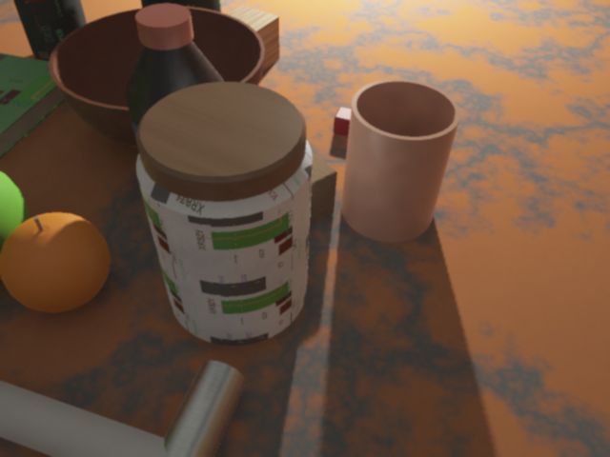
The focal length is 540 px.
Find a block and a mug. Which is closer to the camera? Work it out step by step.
Block: pixel (342, 122), depth ≈ 46.4 cm
Mug: pixel (396, 165), depth ≈ 33.6 cm
Comparison: 33.6 < 46.4
Closer to the camera: mug
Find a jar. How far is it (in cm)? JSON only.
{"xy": [229, 208], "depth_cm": 24.1}
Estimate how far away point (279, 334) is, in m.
0.330
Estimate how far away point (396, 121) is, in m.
0.390
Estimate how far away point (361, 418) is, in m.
0.294
